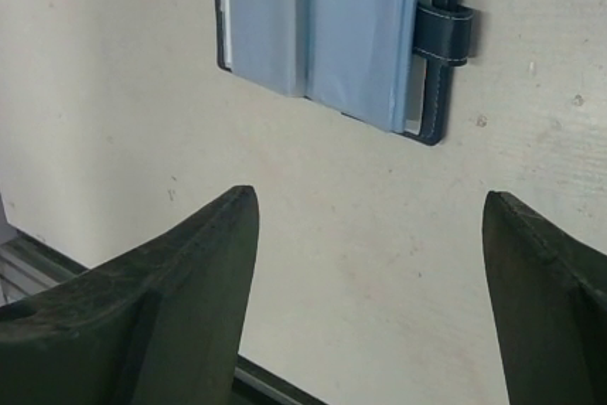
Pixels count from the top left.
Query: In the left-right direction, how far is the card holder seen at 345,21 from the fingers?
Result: left by 0.5 inches
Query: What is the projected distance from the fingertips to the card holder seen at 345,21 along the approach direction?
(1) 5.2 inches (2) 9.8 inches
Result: 1
